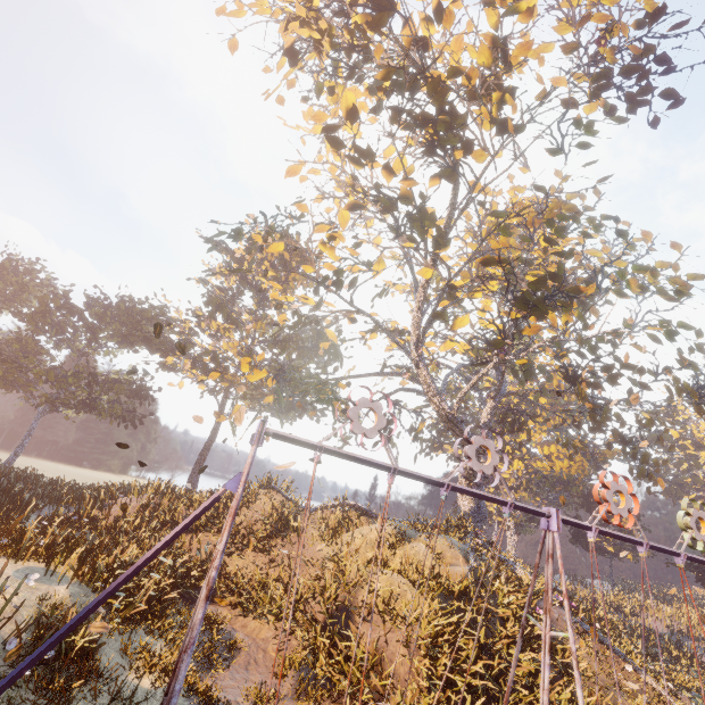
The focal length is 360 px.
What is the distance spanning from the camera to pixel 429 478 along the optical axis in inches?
262

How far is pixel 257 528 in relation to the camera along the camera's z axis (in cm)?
1852

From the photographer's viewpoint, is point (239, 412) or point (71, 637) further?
point (71, 637)

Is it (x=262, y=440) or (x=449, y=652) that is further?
(x=449, y=652)

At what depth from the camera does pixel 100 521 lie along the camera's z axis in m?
17.4

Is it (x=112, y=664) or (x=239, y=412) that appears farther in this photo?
(x=112, y=664)

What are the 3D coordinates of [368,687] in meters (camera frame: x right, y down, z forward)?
(0.46, 9.43, 10.25)

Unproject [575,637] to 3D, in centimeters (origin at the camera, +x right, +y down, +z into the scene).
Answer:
(916, 1168, 1504)

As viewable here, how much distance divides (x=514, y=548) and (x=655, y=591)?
836 inches

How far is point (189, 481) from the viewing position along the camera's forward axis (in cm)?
3807

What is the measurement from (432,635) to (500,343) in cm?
1239

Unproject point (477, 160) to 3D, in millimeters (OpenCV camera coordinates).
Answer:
(5718, -8805, 16792)

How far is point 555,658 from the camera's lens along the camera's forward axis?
1368cm

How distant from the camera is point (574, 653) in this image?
6.05 metres

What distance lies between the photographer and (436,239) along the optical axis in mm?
17646

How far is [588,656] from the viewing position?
14.7 m

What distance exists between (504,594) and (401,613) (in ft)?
12.9

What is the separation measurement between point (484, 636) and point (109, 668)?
445 inches

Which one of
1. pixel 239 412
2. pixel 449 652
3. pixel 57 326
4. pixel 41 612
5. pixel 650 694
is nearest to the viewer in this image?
pixel 239 412

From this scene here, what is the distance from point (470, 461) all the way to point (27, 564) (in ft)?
47.0

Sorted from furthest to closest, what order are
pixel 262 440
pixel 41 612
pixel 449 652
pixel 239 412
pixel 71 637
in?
1. pixel 449 652
2. pixel 41 612
3. pixel 71 637
4. pixel 239 412
5. pixel 262 440

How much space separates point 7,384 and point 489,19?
47.5 m

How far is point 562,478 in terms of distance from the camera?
155ft
